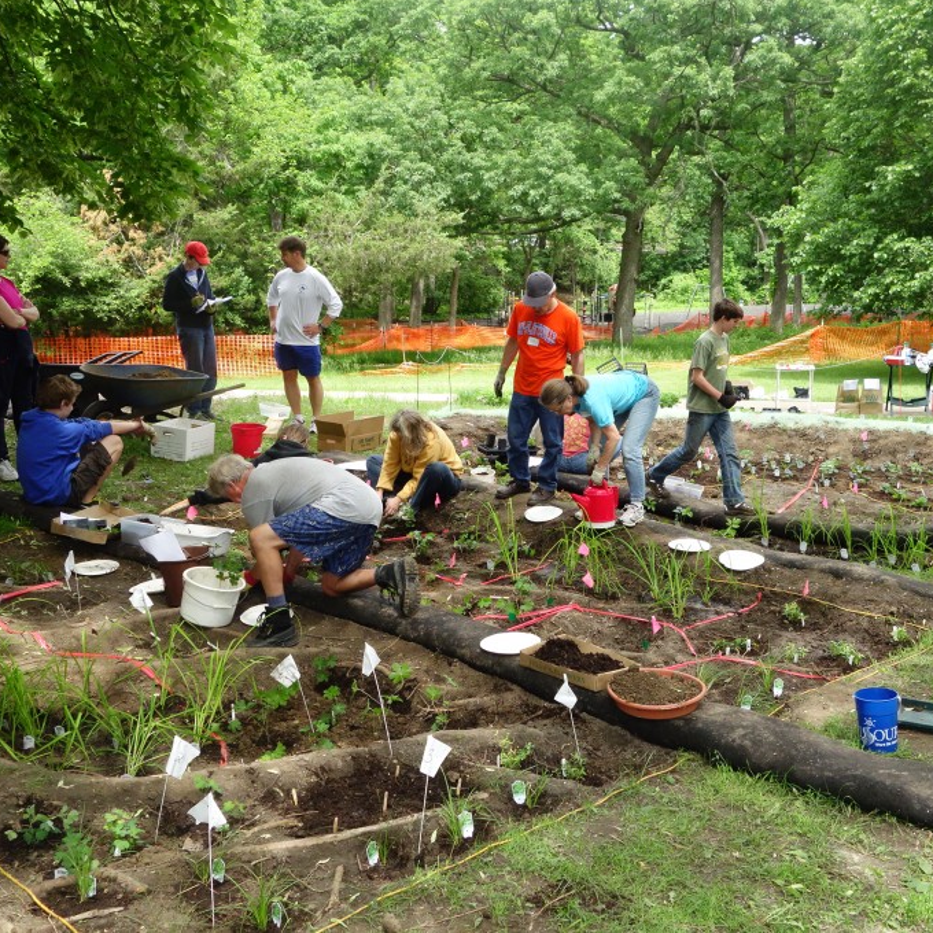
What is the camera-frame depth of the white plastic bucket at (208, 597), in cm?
462.5
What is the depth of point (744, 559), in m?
5.477
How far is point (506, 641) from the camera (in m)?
4.312
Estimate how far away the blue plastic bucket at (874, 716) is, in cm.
359.2
